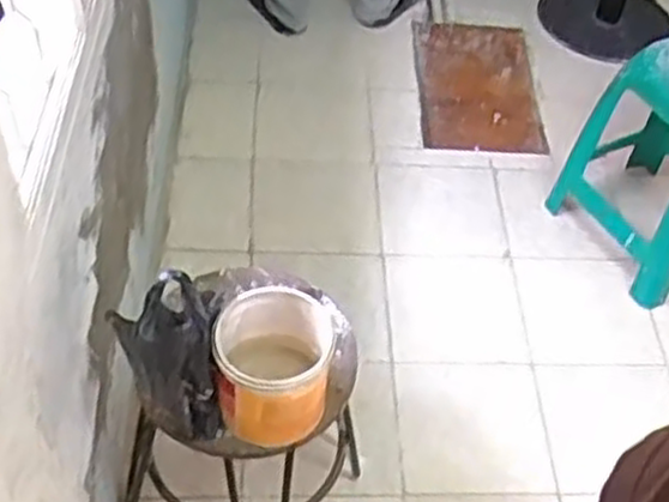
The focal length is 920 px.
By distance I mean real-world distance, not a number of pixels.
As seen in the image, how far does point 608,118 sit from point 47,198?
1266mm

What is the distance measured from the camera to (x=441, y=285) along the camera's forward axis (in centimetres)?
210.3

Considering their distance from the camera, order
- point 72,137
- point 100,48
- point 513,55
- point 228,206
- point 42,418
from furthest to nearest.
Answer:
1. point 513,55
2. point 228,206
3. point 100,48
4. point 72,137
5. point 42,418

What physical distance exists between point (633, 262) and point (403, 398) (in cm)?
63.4

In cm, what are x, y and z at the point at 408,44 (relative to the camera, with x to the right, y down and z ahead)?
(21.4, -59.4, 265.6)

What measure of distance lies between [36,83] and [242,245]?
2.936 feet

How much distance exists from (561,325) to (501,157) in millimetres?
560

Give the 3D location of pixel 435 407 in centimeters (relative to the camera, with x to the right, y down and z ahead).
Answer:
(20.2, 31.1, 182.0)

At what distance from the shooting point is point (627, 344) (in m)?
1.96

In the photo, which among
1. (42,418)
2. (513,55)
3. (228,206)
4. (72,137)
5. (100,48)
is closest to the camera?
(42,418)

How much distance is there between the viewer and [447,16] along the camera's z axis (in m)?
2.85

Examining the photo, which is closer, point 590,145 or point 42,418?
point 42,418

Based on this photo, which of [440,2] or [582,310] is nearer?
[582,310]

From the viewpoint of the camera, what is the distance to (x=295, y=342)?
129.8 cm

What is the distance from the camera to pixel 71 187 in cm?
131.9

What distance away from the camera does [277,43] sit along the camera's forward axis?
8.457 ft

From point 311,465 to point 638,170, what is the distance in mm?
1184

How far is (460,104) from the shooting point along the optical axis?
2.55m

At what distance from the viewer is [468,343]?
1948mm

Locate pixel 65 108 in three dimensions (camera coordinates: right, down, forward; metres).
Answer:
(-0.378, -0.201, 1.323)

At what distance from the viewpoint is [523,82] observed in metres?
2.60

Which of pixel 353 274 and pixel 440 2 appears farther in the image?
pixel 440 2

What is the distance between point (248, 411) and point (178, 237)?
87.7 cm
